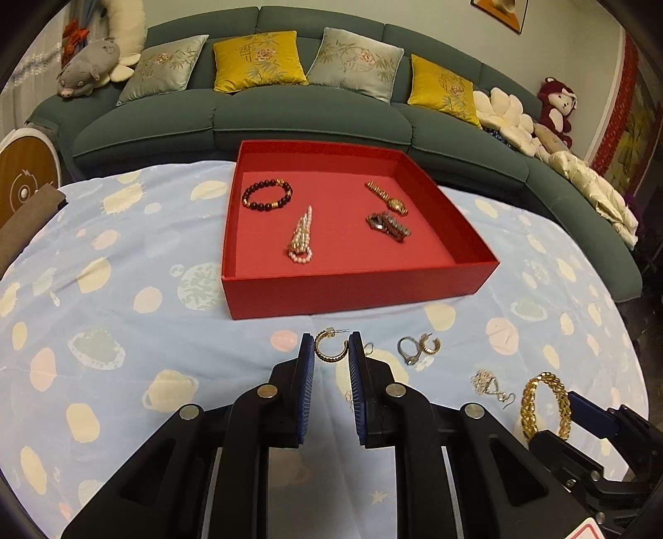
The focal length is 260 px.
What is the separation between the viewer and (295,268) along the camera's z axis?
0.747 feet

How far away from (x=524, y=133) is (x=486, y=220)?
59.63 inches

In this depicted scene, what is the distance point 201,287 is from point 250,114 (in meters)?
0.75

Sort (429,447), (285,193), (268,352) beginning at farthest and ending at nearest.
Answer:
1. (285,193)
2. (268,352)
3. (429,447)

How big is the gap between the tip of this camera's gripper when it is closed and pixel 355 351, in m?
0.03

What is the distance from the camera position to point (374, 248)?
0.27 metres

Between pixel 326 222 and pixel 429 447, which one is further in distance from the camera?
pixel 326 222

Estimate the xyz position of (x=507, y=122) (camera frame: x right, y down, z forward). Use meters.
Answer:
(1.070, -0.954, 1.081)

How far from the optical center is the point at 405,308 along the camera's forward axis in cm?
21.7

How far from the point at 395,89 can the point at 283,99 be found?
66.4 centimetres

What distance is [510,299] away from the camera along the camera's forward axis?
0.25 metres

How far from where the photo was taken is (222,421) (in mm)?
68

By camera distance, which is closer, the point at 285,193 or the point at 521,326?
the point at 521,326

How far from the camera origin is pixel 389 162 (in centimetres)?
36.5

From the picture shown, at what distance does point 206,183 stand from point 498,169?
1.14 m

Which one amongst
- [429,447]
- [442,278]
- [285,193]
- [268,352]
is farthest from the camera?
[285,193]

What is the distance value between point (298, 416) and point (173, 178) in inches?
14.31

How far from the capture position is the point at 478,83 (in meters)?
1.11

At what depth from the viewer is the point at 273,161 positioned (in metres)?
0.32

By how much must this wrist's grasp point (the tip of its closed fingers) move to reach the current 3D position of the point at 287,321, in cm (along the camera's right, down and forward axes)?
(-3.4, -0.3, 5.9)

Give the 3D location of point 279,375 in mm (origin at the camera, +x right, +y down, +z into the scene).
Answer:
(-20, 37, 92)

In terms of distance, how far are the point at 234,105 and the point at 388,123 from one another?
54.9 centimetres

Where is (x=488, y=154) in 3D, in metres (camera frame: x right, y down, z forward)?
(0.674, -0.538, 0.868)

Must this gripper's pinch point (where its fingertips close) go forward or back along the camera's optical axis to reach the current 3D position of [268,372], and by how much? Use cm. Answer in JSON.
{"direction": "forward", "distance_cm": 3.3}

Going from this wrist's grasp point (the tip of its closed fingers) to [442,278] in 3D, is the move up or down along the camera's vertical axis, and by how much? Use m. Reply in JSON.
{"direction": "up", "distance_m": 0.035}

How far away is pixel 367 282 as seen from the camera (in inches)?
7.09

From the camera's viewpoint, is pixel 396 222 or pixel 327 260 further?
pixel 396 222
